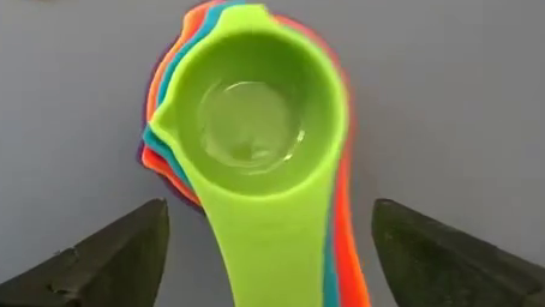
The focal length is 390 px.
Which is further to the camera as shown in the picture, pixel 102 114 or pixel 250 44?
pixel 102 114

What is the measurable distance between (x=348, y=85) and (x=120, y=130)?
4.90 inches

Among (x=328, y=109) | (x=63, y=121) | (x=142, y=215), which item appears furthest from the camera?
(x=63, y=121)

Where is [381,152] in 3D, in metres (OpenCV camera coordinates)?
(0.056, 0.000, 0.210)

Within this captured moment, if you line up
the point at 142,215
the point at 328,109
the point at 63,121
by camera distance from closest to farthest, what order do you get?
the point at 142,215 < the point at 328,109 < the point at 63,121

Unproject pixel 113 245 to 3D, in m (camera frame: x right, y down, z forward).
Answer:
(-0.031, 0.018, 0.073)

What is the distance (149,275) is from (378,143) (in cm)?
15.2

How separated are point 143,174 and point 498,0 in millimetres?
213

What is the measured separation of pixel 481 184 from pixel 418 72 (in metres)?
0.07

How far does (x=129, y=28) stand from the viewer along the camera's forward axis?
204 mm

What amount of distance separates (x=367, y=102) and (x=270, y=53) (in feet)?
0.27

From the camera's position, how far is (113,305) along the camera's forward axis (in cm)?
6.9

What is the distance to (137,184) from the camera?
202mm

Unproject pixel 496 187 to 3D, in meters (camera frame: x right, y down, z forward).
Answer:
(0.116, 0.018, 0.214)

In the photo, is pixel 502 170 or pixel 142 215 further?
pixel 502 170

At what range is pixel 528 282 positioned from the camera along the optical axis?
6.6 centimetres

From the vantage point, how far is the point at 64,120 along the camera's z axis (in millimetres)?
201

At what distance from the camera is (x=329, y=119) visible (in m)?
0.14

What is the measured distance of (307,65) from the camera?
14.3 centimetres

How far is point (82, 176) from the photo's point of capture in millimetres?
200

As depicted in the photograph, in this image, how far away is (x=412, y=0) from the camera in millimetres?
215

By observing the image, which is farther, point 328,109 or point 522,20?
point 522,20

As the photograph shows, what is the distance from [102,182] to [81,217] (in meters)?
0.02
